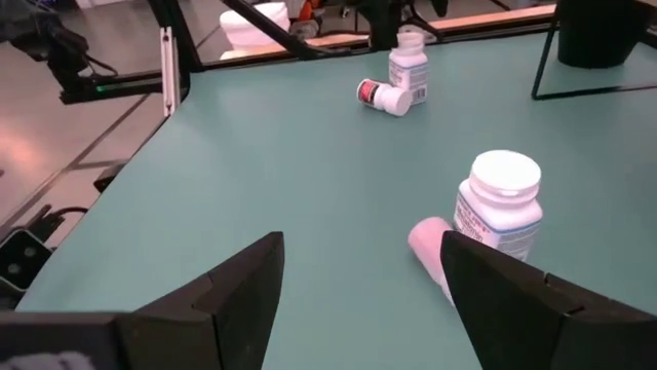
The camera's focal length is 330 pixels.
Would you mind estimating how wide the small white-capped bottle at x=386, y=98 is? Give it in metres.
0.033 metres
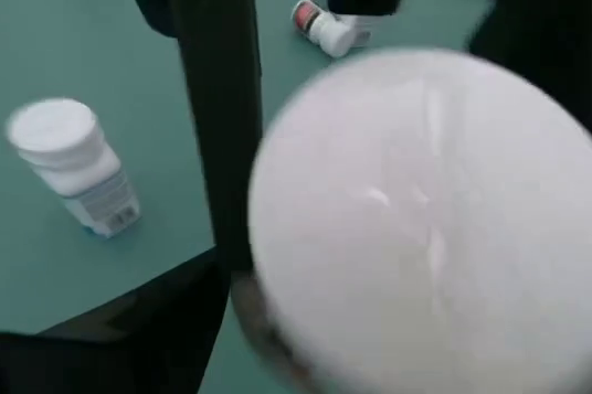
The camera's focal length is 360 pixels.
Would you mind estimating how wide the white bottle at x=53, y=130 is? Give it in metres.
0.037 metres
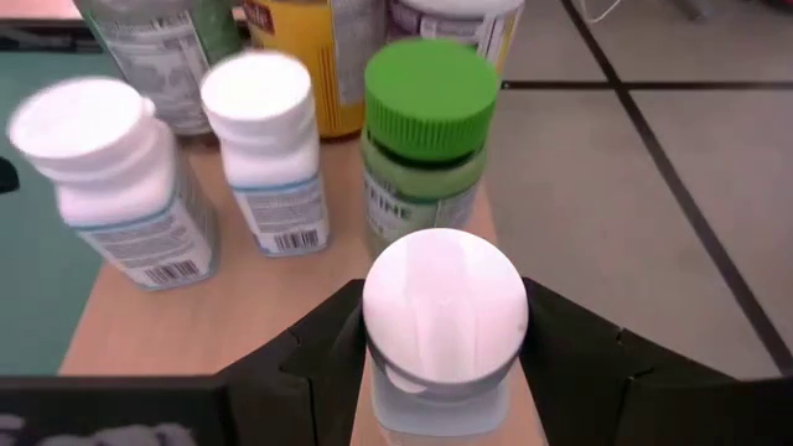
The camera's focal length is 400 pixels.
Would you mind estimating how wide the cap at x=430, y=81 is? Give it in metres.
0.040 metres
